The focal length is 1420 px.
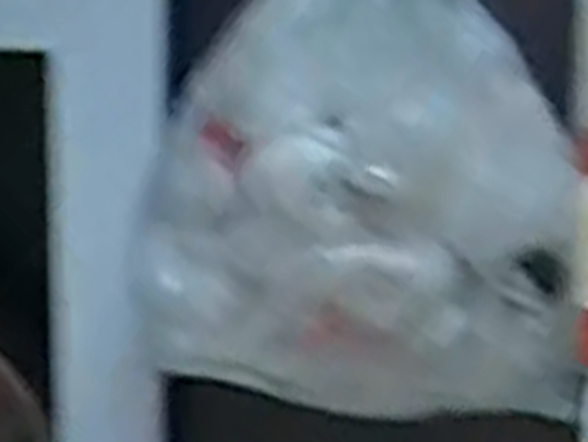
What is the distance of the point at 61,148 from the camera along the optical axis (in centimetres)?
93.9

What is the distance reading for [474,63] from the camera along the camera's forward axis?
81.2 centimetres

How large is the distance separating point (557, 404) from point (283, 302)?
18.2 cm

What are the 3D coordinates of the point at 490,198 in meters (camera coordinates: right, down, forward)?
(0.111, -0.013, 0.796)

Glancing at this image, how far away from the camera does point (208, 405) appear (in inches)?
42.72

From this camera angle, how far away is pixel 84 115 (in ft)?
3.039

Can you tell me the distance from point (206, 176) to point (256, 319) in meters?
0.088

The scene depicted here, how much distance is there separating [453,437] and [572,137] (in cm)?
33.5

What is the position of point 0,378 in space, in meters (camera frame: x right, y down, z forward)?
(-0.190, 0.102, 0.931)

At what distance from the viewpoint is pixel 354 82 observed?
2.540ft

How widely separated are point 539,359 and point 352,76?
7.93 inches

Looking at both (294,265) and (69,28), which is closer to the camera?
(294,265)

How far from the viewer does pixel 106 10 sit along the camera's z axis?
923 millimetres

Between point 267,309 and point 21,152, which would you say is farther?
point 21,152

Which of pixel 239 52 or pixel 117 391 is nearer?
pixel 239 52

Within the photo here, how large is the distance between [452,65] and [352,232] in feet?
0.370

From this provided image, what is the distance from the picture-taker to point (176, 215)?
2.745 feet

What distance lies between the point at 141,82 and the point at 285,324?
8.15 inches

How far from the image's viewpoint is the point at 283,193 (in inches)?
30.92

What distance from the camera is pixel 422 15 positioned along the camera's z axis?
809 mm

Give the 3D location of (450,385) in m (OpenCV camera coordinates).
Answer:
(0.092, 0.097, 0.833)
